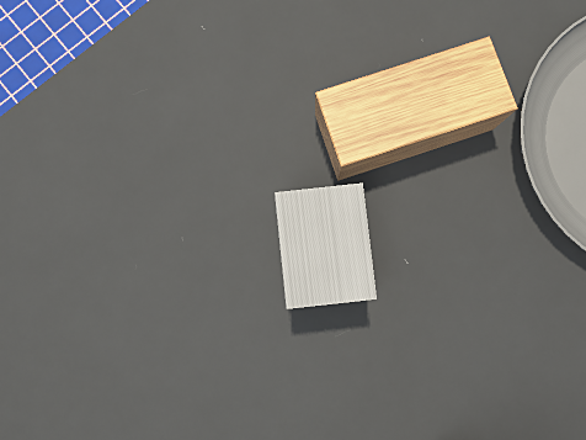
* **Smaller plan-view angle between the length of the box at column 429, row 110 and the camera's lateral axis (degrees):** 18
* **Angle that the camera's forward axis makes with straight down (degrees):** 8
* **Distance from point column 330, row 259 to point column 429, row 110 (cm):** 11
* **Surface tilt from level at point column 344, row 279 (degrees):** 0
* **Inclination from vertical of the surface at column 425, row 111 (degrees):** 90
